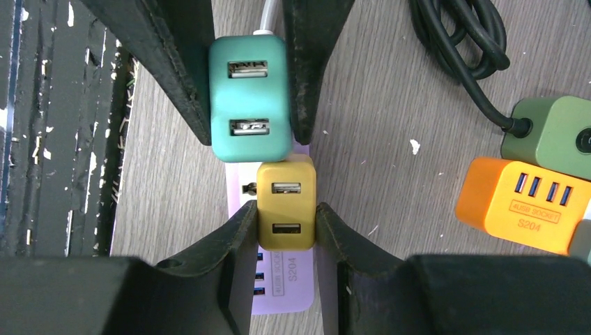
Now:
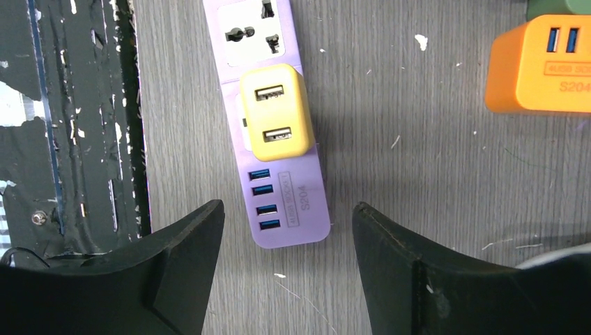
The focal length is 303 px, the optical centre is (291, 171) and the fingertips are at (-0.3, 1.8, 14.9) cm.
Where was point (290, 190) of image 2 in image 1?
[280, 260]
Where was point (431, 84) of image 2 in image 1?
[415, 185]
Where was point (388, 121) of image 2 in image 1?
[371, 210]
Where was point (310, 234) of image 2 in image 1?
[293, 304]
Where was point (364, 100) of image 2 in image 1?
[353, 186]
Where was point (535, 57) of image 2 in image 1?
[505, 194]
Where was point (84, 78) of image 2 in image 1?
[65, 96]
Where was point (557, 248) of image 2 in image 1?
out of view
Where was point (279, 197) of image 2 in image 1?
[267, 266]
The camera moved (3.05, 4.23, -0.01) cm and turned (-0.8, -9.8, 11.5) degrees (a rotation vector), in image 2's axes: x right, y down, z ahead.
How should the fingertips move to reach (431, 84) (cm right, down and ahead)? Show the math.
Same point in image 1: (415, 185)
Lens distortion: small
Without the rotation = (415, 185) rotated by (0.8, 9.8, -11.5) degrees = (480, 149)
Parallax in y = 149 - 84 = 65 px
Pixels from centre = 149 - 171 = -22 px
Depth = (focal length · move down - pixels from centre · move ahead) / parallax = (303 · 4.23 - (-22) · (-0.01)) / 65 = (1281.69 - 0.22) / 65 = 1281.47 / 65 = 19.7 cm
Right of the camera = (x - centre x) · depth / focal length = (431 - 291) · 19.7 / 303 = 9.1 cm
Down from the camera = (y - centre y) · depth / focal length = (84 - 171) · 19.7 / 303 = -5.7 cm
From the fingertips = (right, down, depth) - fingertips = (9.1, -5.7, 19.7) - (-0.3, 1.8, 14.9) = (9.4, -7.5, 4.8) cm
If I closed now, would that point be between the fingertips? no
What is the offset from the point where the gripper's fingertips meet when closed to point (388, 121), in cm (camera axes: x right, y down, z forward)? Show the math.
Same point in image 1: (371, 210)
Lens distortion: small
Without the rotation = (371, 210) rotated by (0.8, 9.8, -11.5) degrees = (436, 185)
Parallax in y = 185 - 121 = 64 px
Pixels from centre = 185 - 171 = 14 px
Depth = (focal length · move down - pixels from centre · move ahead) / parallax = (303 · 4.23 - 14 · (-0.01)) / 64 = (1281.69 - (-0.14)) / 64 = 1281.83 / 64 = 20.0 cm
Right of the camera = (x - centre x) · depth / focal length = (388 - 291) · 20.0 / 303 = 6.4 cm
Down from the camera = (y - centre y) · depth / focal length = (121 - 171) · 20.0 / 303 = -3.3 cm
From the fingertips = (right, down, depth) - fingertips = (6.4, -3.3, 20.0) - (-0.3, 1.8, 14.9) = (6.7, -5.1, 5.1) cm
If I closed now, would that point be between the fingertips? no
